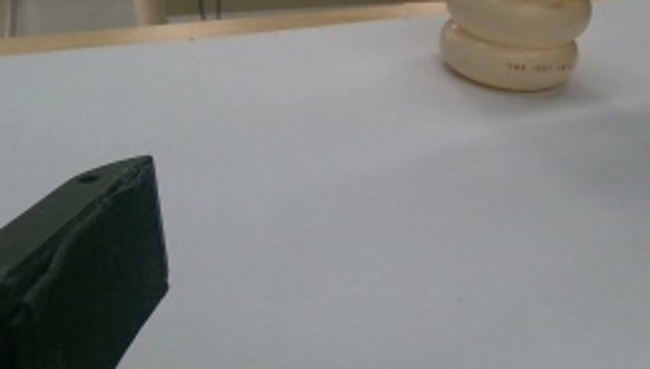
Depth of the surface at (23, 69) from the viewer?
14.8 inches
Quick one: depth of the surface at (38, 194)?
10.4 inches
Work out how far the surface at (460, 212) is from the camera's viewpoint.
10.4 inches
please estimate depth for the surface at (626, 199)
10.9 inches
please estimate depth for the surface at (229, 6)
64.1 inches
